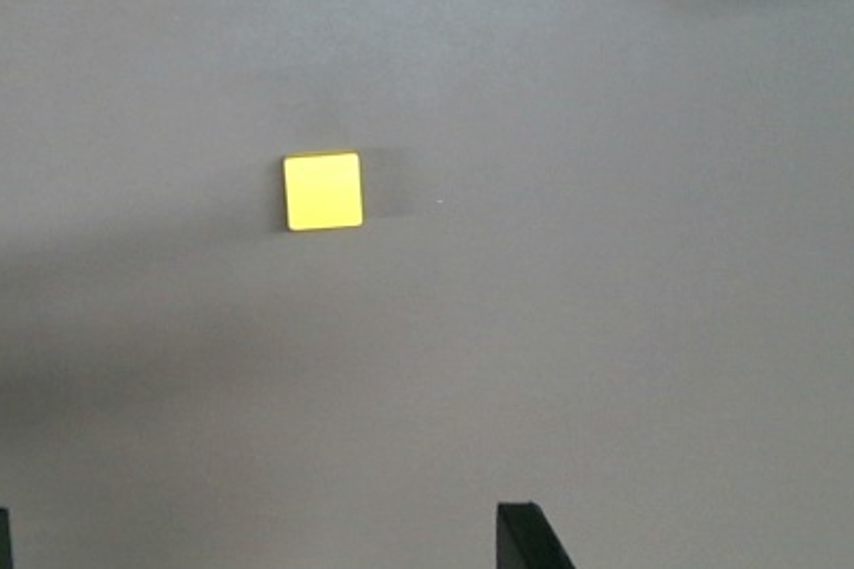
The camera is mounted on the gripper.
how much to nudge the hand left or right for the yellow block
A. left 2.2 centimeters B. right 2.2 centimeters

B

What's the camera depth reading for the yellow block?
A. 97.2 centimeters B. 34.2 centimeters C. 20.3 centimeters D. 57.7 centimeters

D

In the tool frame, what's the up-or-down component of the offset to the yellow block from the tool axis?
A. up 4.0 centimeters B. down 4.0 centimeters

A

